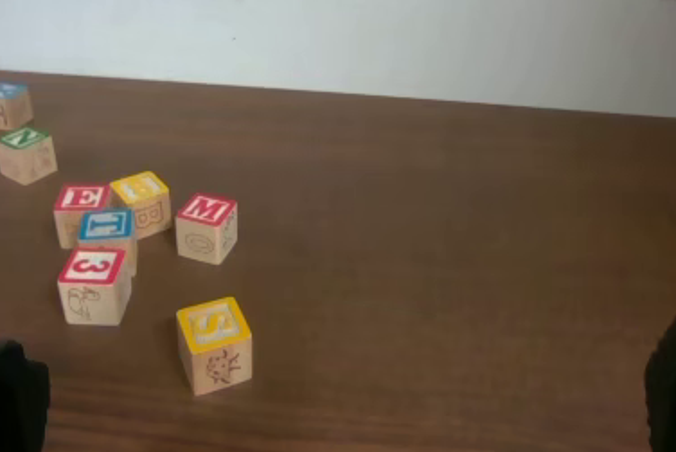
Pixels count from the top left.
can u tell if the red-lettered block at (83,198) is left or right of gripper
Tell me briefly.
Left!
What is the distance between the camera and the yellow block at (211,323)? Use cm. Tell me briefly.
29.0 centimetres, roughly.
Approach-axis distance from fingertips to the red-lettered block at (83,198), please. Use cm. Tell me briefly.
26.0 centimetres along the approach axis.
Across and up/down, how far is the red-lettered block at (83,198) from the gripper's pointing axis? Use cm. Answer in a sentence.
The gripper should go 15.2 centimetres left and 10.7 centimetres down.
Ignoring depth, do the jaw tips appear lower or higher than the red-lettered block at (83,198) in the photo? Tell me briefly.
The jaw tips are lower in the photo.
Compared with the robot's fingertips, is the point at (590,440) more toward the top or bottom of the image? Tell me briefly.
The point at (590,440) is nearer the bottom of the image than the robot's fingertips.
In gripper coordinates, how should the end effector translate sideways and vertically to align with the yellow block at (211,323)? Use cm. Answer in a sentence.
The alignment correction needed for the yellow block at (211,323) in the gripper frame is 5.3 centimetres left and 12.2 centimetres down.
